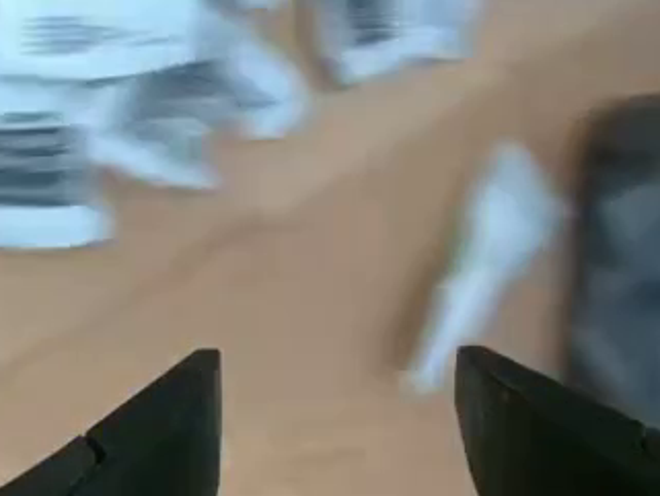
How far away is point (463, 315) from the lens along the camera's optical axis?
8.15 inches

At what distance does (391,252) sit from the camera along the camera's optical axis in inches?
7.96

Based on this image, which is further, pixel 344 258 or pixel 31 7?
pixel 344 258

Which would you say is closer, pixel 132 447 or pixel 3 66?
pixel 132 447

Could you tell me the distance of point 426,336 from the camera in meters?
0.213

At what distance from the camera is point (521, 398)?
0.280 feet

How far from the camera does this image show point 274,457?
19.9 centimetres

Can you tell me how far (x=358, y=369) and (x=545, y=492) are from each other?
12.7 centimetres

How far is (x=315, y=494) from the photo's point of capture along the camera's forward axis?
20.7cm

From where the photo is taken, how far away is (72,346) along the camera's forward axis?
167mm

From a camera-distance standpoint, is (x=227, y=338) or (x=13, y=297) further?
(x=227, y=338)

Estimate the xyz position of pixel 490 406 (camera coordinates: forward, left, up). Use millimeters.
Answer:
(93, -22, -22)

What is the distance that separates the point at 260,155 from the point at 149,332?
5.6 centimetres

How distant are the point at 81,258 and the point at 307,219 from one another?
0.205 feet

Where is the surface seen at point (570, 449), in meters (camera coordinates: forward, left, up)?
(0.073, -0.026, -0.022)

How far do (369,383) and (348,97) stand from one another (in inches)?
3.41

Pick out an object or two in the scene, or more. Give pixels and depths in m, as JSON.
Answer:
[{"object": "pale strip", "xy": [484, 268], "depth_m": 0.210}, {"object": "packets", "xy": [1, 186], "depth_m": 0.148}]

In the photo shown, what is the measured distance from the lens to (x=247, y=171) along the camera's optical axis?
0.585 ft
